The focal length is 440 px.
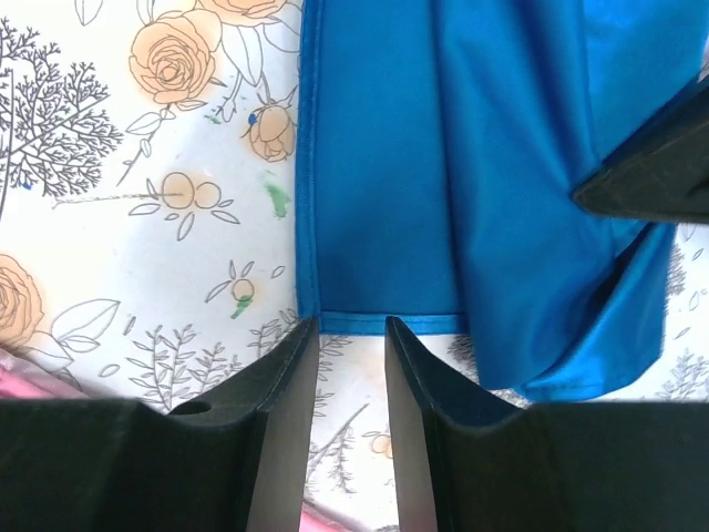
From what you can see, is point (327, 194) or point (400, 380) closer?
point (400, 380)

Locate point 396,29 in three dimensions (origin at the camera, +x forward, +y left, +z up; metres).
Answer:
(0.153, -0.015, 0.086)

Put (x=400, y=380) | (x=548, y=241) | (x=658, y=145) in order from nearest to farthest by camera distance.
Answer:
(x=400, y=380), (x=658, y=145), (x=548, y=241)

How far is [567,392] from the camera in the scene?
15.9 centimetres

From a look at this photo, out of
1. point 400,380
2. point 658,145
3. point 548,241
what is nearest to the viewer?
point 400,380

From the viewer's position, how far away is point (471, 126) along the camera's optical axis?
0.506ft

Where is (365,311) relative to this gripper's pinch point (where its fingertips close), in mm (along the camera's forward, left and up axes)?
(20, -5, 3)

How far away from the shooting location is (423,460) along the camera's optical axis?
0.066m

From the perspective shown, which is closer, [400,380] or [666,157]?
[400,380]

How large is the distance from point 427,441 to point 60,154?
15.0 cm

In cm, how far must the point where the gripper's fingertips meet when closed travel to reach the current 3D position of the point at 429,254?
4.4

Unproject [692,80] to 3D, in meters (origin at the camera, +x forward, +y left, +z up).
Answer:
(0.162, -0.127, 0.071)

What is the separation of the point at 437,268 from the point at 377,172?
4.4cm

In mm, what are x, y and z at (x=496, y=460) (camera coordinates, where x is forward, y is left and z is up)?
(43, -14, -19)

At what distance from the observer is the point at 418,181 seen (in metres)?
0.164

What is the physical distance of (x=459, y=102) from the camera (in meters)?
0.154

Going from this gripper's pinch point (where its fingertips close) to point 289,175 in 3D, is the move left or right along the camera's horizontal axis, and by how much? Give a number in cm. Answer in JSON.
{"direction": "left", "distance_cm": 2.2}

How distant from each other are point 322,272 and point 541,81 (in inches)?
4.06

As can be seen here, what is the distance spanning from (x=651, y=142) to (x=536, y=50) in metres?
0.049

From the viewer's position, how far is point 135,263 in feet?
0.506

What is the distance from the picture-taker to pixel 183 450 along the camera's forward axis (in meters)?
0.043

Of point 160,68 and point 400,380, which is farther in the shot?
point 160,68

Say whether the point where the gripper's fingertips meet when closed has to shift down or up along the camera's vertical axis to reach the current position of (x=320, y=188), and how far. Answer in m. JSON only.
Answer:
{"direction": "up", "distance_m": 0.049}

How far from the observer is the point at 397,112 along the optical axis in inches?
6.25

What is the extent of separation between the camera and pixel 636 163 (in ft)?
0.483

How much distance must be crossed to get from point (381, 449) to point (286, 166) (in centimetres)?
12.2

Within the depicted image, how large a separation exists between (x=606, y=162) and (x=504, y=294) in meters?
0.064
